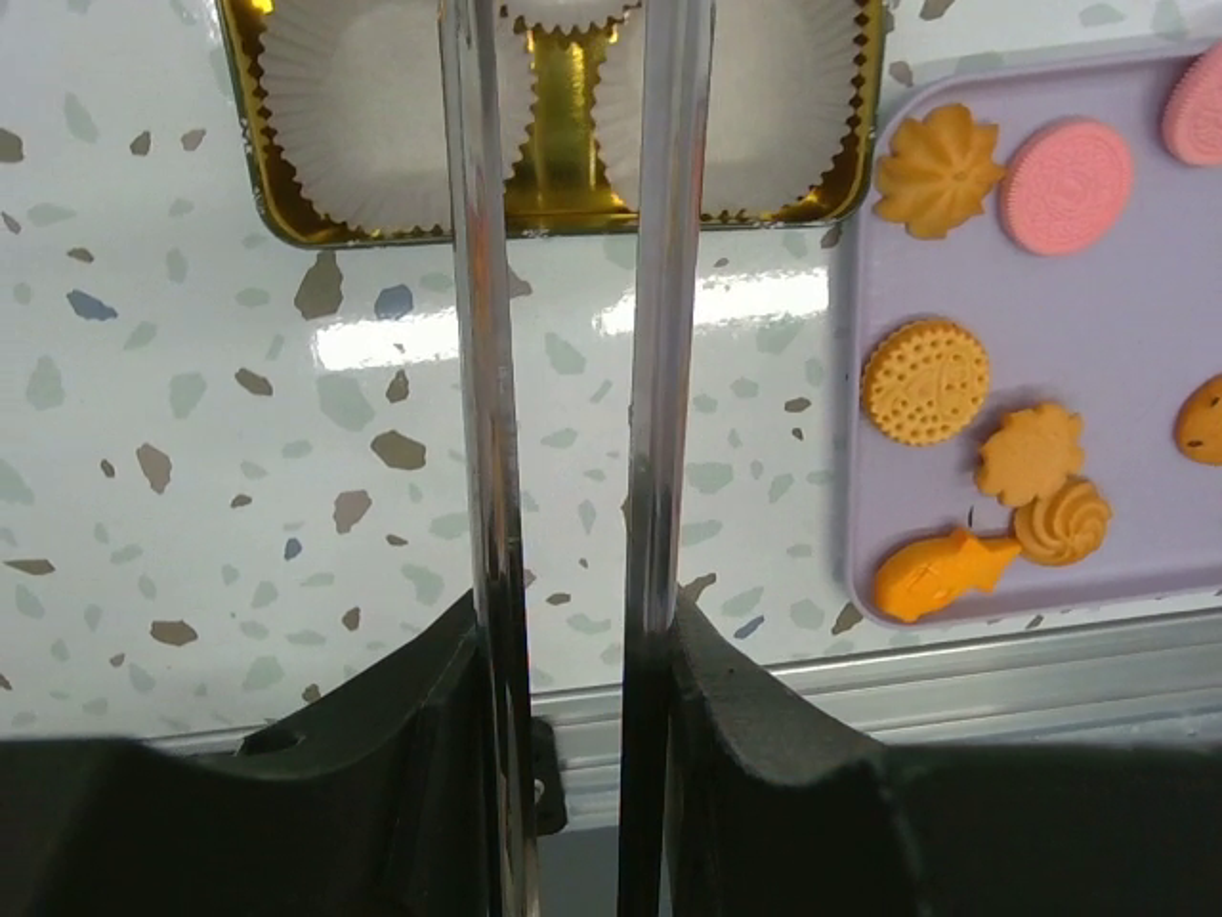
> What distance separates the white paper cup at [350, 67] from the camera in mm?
Approximately 229mm.
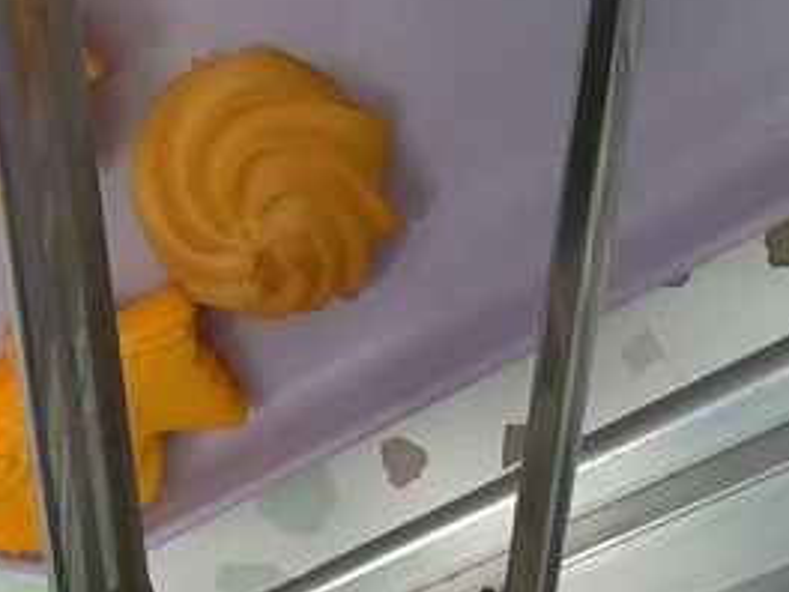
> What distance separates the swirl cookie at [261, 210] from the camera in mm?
Approximately 169mm.
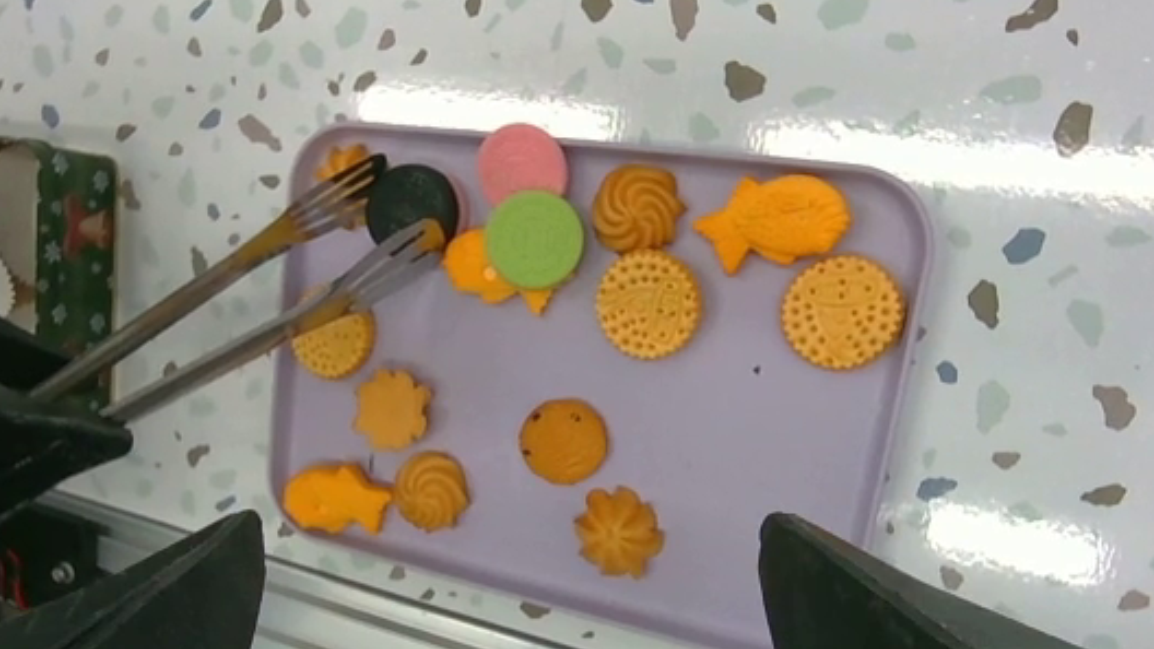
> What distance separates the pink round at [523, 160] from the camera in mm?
Approximately 388mm.
